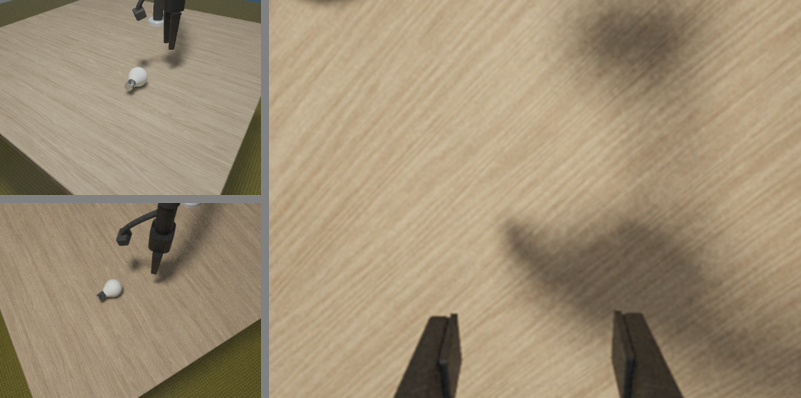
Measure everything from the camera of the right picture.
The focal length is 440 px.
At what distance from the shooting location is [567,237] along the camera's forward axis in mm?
205

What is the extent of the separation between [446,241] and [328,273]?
6.1 centimetres

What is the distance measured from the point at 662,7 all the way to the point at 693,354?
171 millimetres

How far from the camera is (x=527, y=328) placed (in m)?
0.23

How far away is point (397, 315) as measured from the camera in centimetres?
22.6

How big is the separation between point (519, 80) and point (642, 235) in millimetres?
89

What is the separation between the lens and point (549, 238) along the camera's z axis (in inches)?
8.07

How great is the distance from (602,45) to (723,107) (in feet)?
0.18

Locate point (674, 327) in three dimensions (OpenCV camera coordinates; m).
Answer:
(0.069, 0.064, 0.227)

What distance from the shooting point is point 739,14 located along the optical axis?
0.16m

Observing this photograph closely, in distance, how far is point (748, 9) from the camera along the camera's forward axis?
15.9 centimetres

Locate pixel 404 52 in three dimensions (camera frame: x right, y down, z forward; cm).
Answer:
(-5.1, -5.7, 16.8)

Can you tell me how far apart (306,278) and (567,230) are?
0.13m

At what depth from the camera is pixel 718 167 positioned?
18.8 cm

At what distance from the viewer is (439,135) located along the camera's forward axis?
183 mm

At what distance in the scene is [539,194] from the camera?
195 millimetres

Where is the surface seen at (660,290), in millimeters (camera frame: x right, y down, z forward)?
(60, 44, 217)
